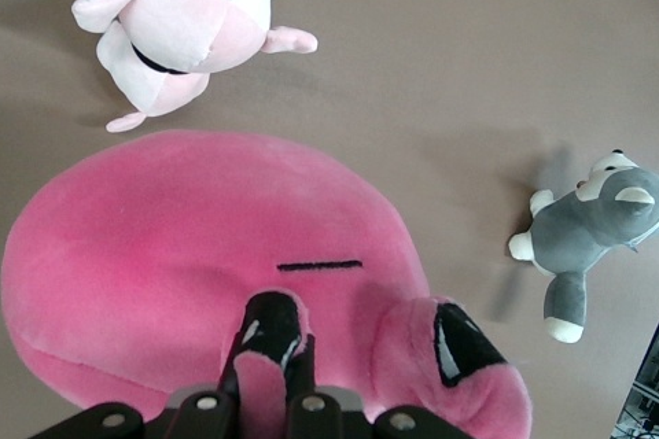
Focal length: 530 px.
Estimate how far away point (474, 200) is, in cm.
71.1
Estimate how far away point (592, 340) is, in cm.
93.7
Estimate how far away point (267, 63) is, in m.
0.526
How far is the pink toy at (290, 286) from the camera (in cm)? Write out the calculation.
True size ≈ 15.0 cm
Opposite edges: (6, 252), (457, 306)
Size in the image = √((457 − 6)² + (306 − 252)²) = 454 px
Distance = focal length × true size ÷ size in the image = 530 × 15.0 ÷ 454 = 17.5 cm
